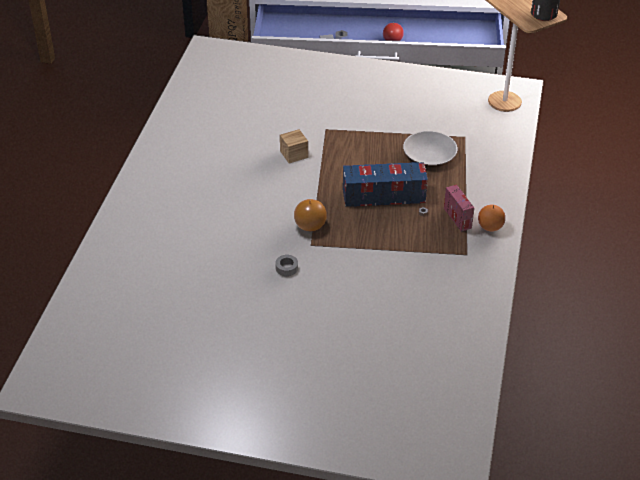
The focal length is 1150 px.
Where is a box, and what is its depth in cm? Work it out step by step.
Pixel: (384, 184)
Edge pixels: (343, 186), (427, 182)
Size in the image = sqrt((427 - 343)^2 + (186 - 182)^2) = 84 px
Actual size ≈ 20.2 cm
Depth = focal length * actual size / size in the image = 1150 * 20.2 / 84 = 276.5 cm
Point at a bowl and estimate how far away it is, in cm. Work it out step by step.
Pixel: (430, 147)
Edge pixels: (404, 148), (456, 148)
Size in the image = 456 - 404 = 52 px
Actual size ≈ 13.3 cm
Depth = focal length * actual size / size in the image = 1150 * 13.3 / 52 = 294.1 cm
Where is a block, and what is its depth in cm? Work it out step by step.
Pixel: (294, 146)
Edge pixels: (290, 132), (298, 160)
Size in the image = sqrt((298 - 290)^2 + (160 - 132)^2) = 29 px
Actual size ≈ 7.3 cm
Depth = focal length * actual size / size in the image = 1150 * 7.3 / 29 = 289.5 cm
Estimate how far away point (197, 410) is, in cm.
234.2
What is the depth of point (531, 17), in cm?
284.7
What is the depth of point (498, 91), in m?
3.137
